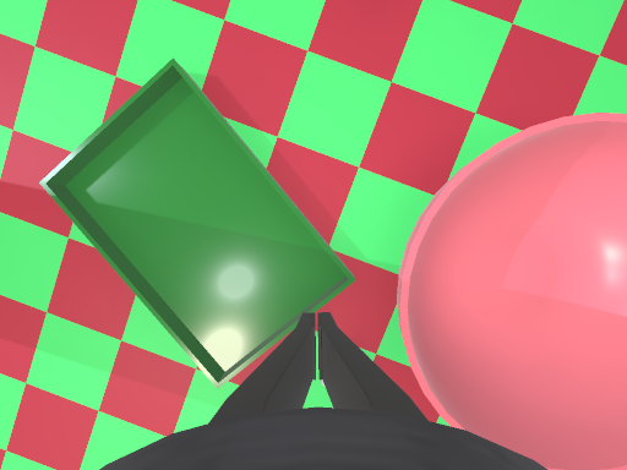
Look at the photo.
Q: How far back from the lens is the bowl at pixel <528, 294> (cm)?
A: 14.8 cm
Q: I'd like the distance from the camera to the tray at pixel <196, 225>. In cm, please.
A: 15.3 cm
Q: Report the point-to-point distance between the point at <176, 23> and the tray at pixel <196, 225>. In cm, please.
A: 11.3 cm
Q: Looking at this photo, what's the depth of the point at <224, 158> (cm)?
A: 14.9 cm
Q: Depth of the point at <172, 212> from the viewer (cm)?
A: 15.3 cm
